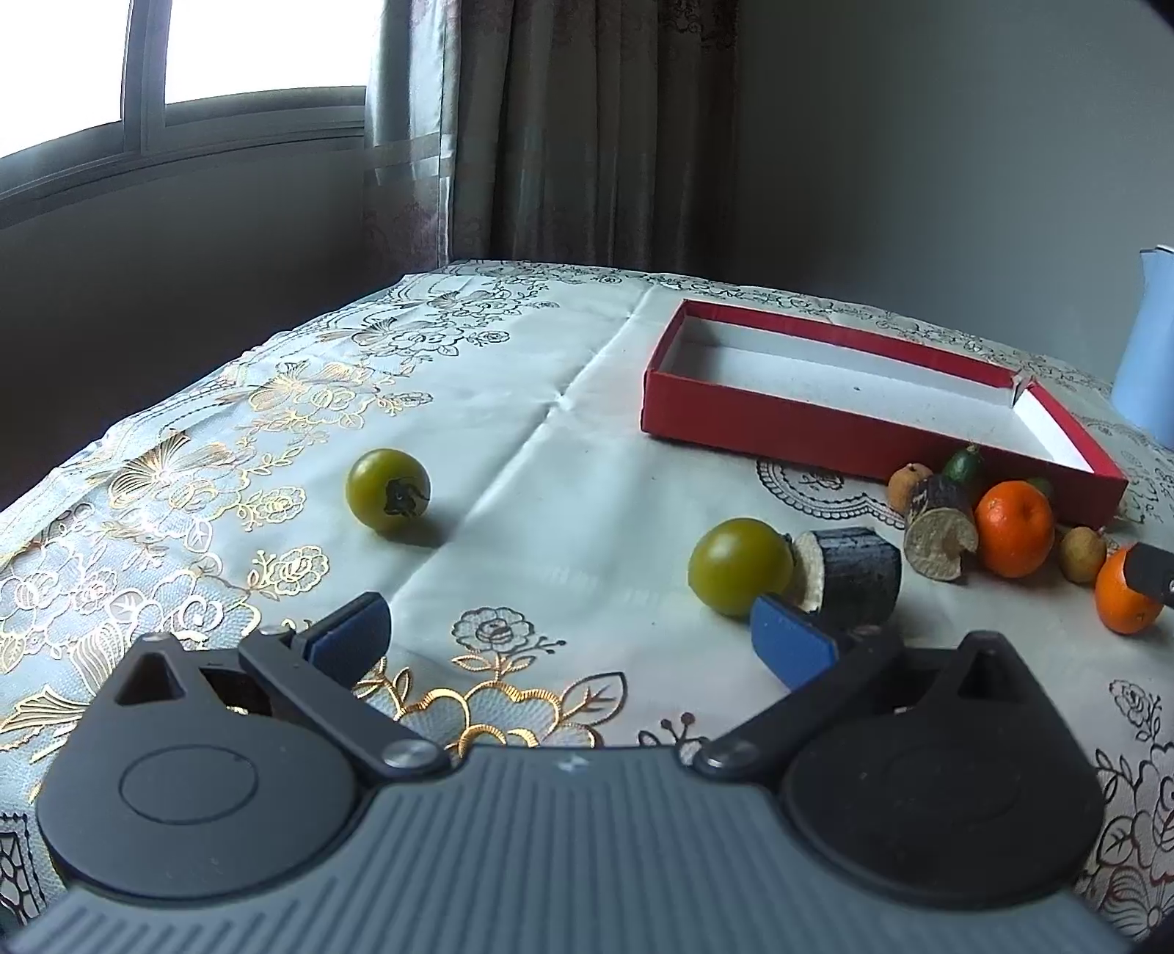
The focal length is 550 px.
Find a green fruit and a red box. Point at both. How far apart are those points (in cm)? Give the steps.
Green fruit: pixel (739, 561), depth ≈ 16.4 cm
Red box: pixel (833, 372), depth ≈ 38.1 cm
Offset across the image ≈ 17.9 cm
Depth offset = 38.1 − 16.4 = 21.7 cm
Distance = √(offset across the image² + depth offset²) = √(17.9² + 21.7²) = 28.1 cm
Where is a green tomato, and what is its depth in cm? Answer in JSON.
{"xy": [389, 488], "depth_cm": 19.6}
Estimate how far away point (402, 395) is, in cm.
31.9
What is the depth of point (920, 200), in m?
0.913
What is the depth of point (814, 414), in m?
0.241
